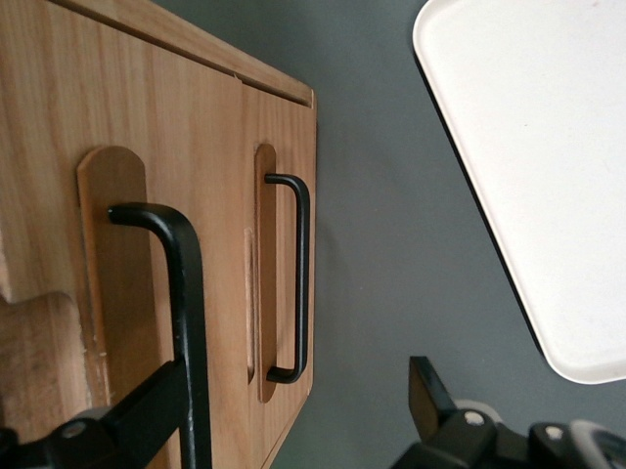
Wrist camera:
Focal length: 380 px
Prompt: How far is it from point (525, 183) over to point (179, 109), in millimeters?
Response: 303 millimeters

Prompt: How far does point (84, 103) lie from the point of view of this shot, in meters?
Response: 0.130 meters

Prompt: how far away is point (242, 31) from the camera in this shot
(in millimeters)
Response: 395 millimeters

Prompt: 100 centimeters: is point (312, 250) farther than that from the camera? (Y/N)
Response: N

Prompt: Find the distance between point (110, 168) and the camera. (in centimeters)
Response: 13.9 centimeters

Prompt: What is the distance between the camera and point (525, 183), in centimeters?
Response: 34.2 centimeters

